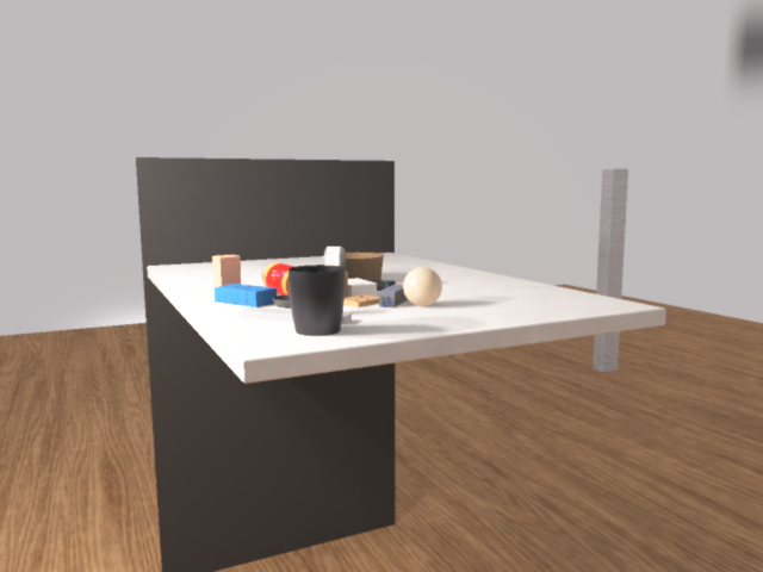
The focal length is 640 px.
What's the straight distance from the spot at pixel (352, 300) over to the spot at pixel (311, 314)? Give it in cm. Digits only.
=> 23
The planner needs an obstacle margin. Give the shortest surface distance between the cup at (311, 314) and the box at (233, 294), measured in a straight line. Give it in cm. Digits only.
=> 18
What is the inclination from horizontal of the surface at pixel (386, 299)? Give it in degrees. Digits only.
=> 90
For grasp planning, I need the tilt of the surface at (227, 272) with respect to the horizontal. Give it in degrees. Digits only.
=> 90
